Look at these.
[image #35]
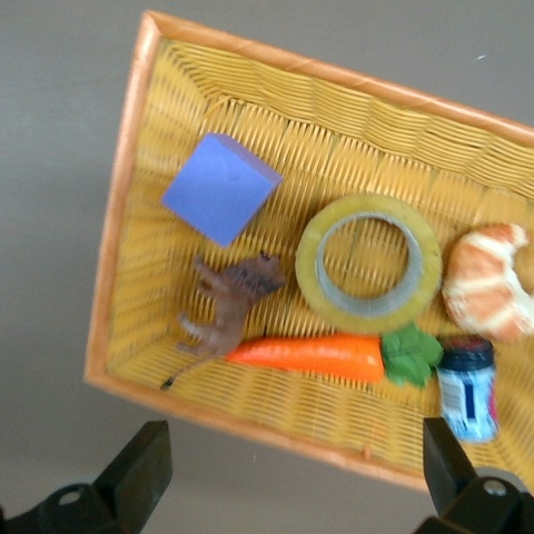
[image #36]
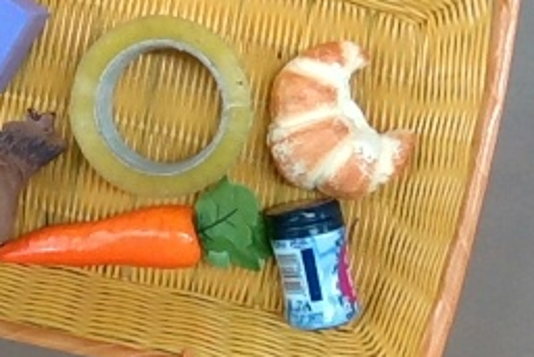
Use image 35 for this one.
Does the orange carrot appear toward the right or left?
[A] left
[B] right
B

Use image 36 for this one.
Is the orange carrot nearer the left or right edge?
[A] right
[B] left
B

